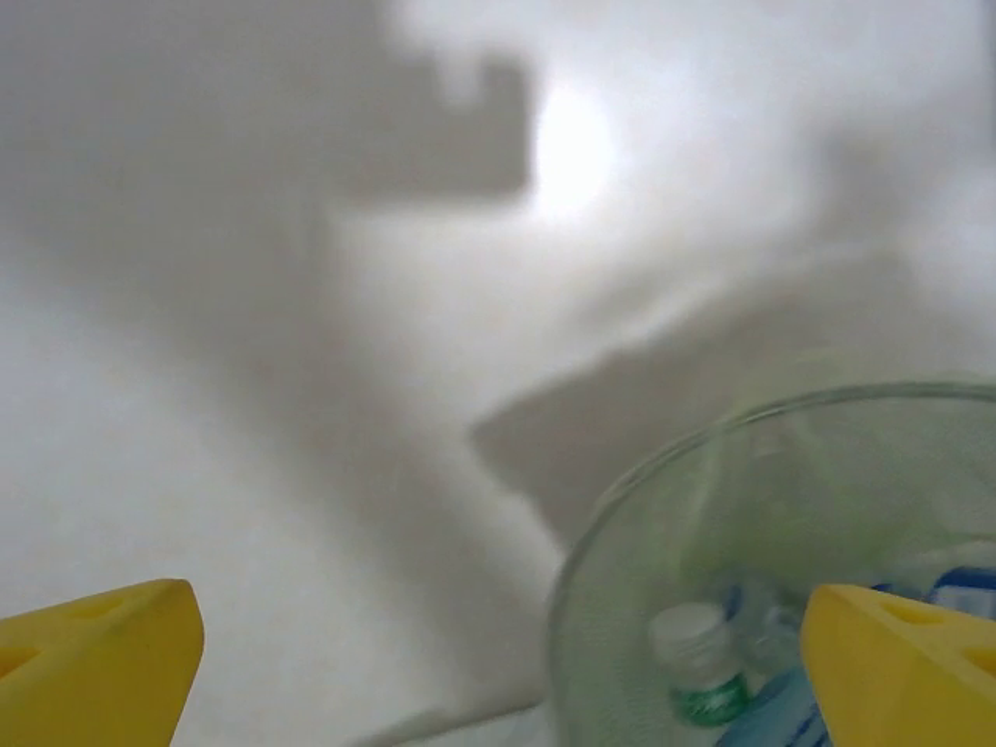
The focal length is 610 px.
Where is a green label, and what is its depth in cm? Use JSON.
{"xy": [713, 707], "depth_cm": 30.9}
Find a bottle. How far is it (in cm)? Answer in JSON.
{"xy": [690, 634], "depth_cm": 32.4}
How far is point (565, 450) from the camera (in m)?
0.460
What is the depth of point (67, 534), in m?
0.490
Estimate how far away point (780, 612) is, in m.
0.336
